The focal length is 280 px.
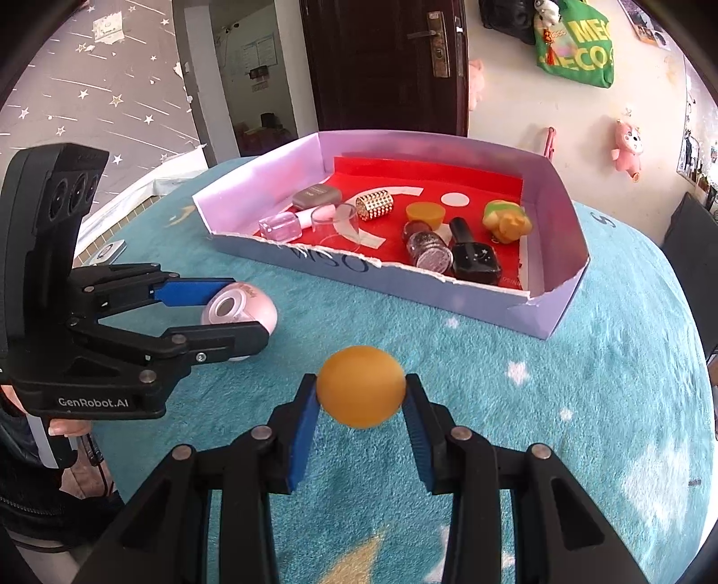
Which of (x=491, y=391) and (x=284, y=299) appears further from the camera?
(x=284, y=299)

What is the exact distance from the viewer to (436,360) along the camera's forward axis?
0.501ft

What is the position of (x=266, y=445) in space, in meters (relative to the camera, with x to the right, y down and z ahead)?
(-0.026, 0.037, 0.067)

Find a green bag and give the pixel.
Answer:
(579, 50)

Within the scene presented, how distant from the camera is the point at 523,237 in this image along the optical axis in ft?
0.723

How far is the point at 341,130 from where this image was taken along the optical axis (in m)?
1.108

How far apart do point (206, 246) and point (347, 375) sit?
0.262 meters

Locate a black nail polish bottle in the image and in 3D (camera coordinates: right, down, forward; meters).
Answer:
[474,258], at (0.079, -0.036, 0.176)

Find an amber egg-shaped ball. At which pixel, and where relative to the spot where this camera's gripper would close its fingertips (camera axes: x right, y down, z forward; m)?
(360, 387), offset (-0.001, -0.008, -0.027)

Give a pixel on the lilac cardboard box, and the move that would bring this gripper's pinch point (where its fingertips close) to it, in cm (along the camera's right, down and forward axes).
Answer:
[561, 310], offset (11.6, -3.7, -0.1)

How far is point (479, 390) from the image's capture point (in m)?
0.136

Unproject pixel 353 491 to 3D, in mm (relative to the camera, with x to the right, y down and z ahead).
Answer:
(-3, 84, 109)

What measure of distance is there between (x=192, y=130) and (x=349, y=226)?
0.740m

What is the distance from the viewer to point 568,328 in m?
0.152

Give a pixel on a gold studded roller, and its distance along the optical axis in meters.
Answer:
[375, 205], 0.247 meters

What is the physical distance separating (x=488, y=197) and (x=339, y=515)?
32.2cm

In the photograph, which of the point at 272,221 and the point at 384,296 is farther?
the point at 272,221

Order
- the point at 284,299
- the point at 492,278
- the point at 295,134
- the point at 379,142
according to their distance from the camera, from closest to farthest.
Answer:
the point at 492,278, the point at 284,299, the point at 379,142, the point at 295,134

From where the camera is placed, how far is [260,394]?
0.489 ft

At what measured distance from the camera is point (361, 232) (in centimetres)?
24.8

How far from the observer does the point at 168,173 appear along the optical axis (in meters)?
0.569

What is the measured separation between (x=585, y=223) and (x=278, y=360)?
0.372 meters
